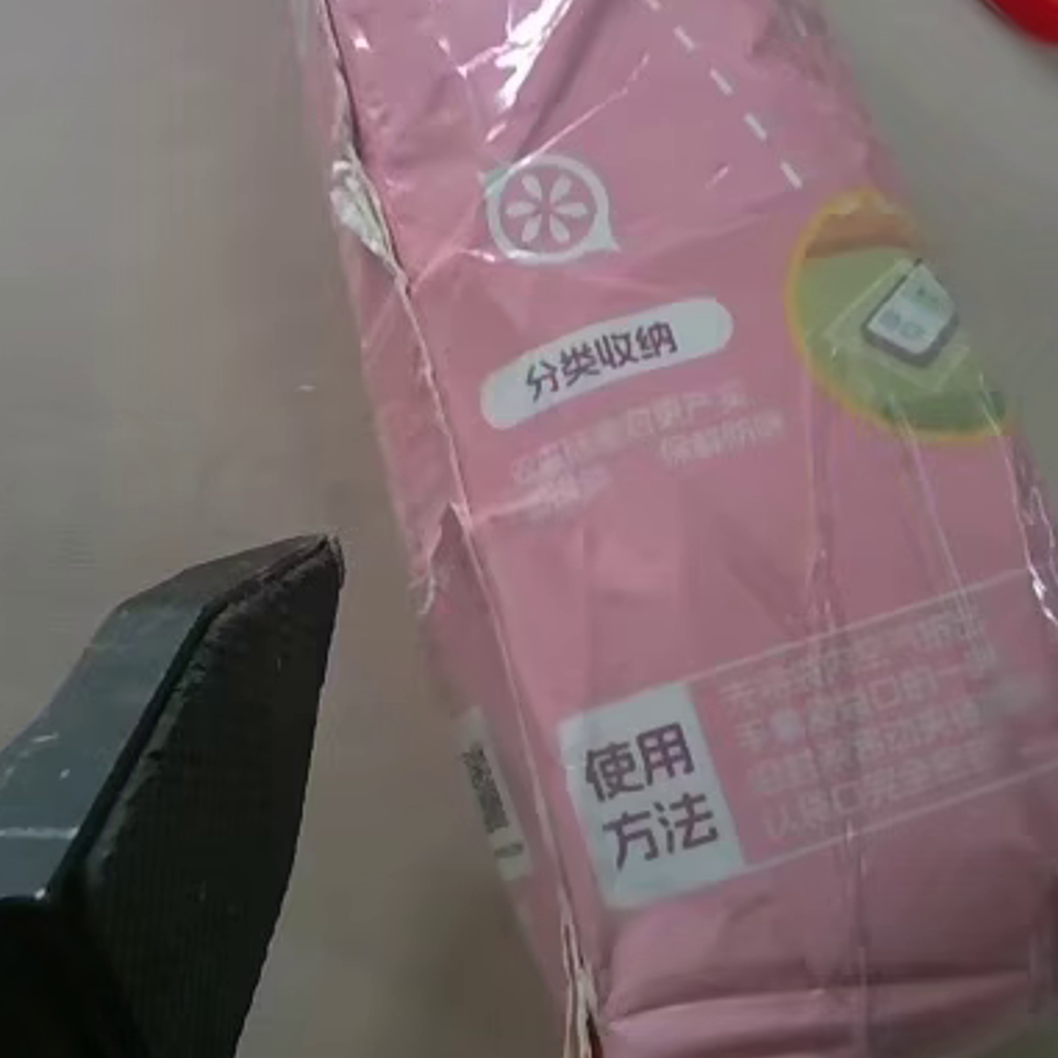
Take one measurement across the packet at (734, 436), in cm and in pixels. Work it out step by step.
Real span ≈ 5.5 cm
Edges: (409, 550), (973, 354)
Span in the image = √((973 − 409)² + (550 − 354)²) = 597 px
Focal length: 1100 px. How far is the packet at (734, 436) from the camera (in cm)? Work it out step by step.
Distance from the camera = focal length × real span / span in the image = 1100 × 5.5 / 597 = 10.1 cm
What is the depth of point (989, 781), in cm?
8.7
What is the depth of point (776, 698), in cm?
8.7
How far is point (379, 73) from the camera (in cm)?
11.2
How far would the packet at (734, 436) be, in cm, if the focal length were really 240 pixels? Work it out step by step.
Distance from the camera = focal length × real span / span in the image = 240 × 5.5 / 597 = 2.2 cm
